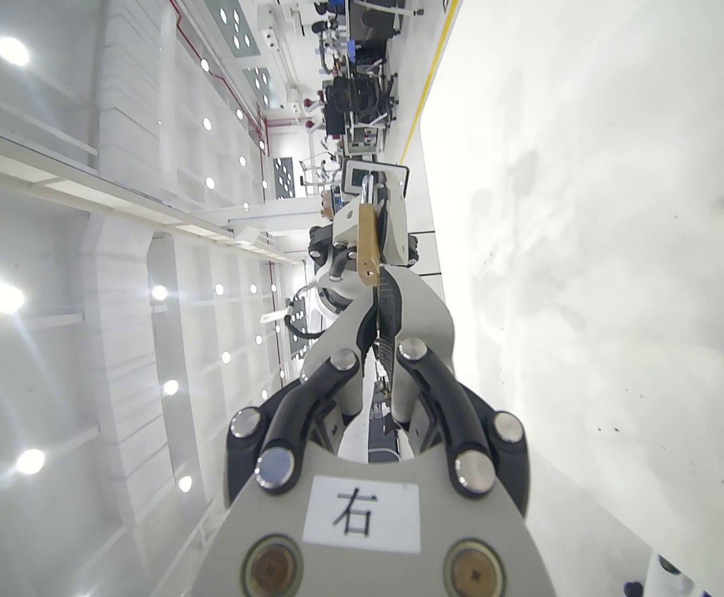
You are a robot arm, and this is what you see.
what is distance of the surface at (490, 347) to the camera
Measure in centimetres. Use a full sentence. The estimated depth of the surface at (490, 347) from the camera is 41.7 centimetres.
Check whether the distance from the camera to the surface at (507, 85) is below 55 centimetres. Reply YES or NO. YES
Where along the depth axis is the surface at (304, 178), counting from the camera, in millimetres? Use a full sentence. The distance between the lens and the surface at (304, 178) is 6294 millimetres.
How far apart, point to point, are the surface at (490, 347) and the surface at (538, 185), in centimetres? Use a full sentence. The direct distance between the surface at (490, 347) and the surface at (538, 185) works out to 25.1 centimetres.
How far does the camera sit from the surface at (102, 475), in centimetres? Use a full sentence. From where the picture was taken, the surface at (102, 475) is about 255.9 centimetres away.
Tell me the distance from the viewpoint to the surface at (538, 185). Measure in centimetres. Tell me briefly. The surface at (538, 185) sits 26.3 centimetres from the camera.
